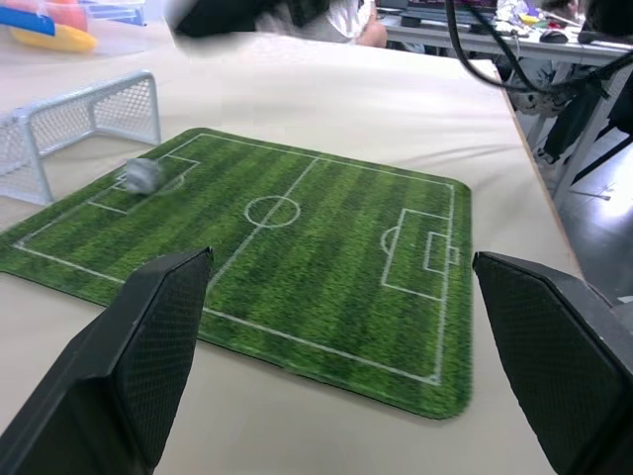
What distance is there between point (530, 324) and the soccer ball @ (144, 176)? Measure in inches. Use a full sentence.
In the real scene, point (530, 324) and the soccer ball @ (144, 176) are separated by 9.1 inches, point to point.
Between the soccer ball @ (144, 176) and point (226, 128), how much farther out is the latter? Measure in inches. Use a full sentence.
Subtracting the depth of the soccer ball @ (144, 176) from that of point (226, 128) gives 4.2 inches.
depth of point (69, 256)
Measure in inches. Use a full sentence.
The depth of point (69, 256) is 7.6 inches.
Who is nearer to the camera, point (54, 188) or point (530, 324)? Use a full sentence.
Depth-wise, of point (54, 188) and point (530, 324), the nearer is point (530, 324).
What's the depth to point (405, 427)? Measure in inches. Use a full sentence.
The scene depth at point (405, 427) is 5.3 inches.
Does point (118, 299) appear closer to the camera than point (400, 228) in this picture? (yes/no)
yes
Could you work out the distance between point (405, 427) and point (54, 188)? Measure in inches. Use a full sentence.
The distance of point (405, 427) from point (54, 188) is about 9.7 inches.
